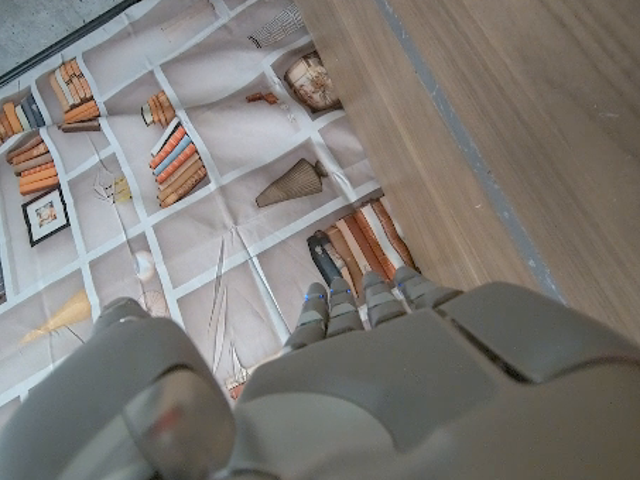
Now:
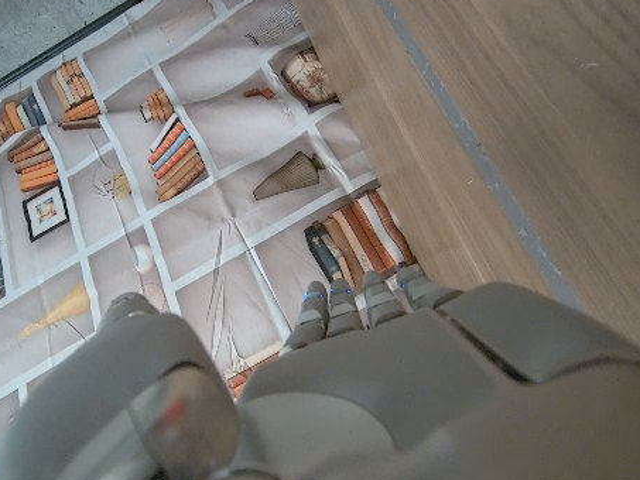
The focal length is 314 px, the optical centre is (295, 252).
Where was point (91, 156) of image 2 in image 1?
[91, 159]
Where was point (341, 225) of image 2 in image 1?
[344, 234]
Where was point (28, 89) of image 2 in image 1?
[27, 89]
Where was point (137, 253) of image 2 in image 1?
[139, 260]
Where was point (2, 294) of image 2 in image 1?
[2, 299]
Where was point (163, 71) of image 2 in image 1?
[164, 73]
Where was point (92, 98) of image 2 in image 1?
[92, 99]
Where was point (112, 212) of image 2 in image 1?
[113, 217]
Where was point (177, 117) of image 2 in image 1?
[178, 121]
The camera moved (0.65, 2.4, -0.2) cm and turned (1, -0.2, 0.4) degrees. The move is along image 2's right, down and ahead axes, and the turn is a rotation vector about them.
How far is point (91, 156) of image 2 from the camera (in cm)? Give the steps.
Match in image 1: (91, 159)
Lens distortion: small, but non-square pixels can throw off triangulation
Depth by eye: about 68.3 cm
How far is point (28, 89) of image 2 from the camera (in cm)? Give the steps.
Match in image 1: (27, 89)
Lens distortion: small, but non-square pixels can throw off triangulation
Depth by eye: about 81.5 cm
